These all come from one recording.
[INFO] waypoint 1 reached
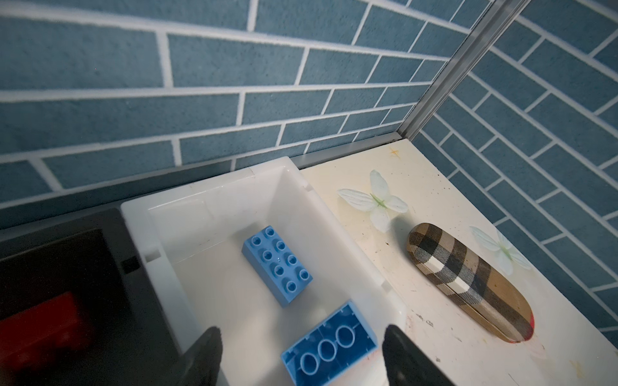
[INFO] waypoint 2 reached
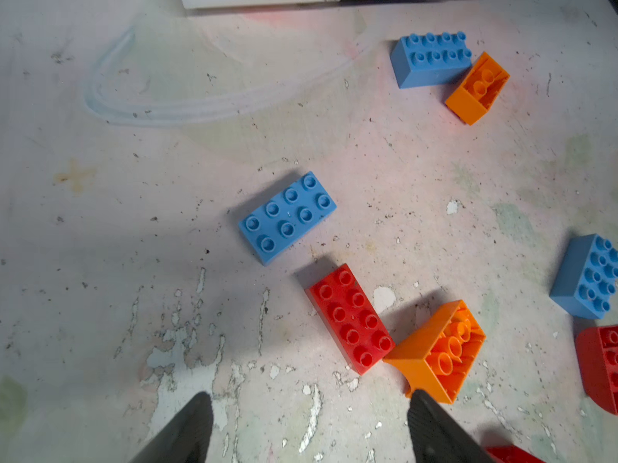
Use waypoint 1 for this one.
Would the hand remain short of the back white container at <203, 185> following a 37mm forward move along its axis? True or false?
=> true
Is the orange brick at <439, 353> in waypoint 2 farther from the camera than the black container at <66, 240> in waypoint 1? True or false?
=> true
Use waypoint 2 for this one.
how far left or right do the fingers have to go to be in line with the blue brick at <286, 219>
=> left 16mm
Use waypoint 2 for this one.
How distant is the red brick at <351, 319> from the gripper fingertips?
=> 83mm
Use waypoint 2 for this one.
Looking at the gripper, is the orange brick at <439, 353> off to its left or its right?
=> right
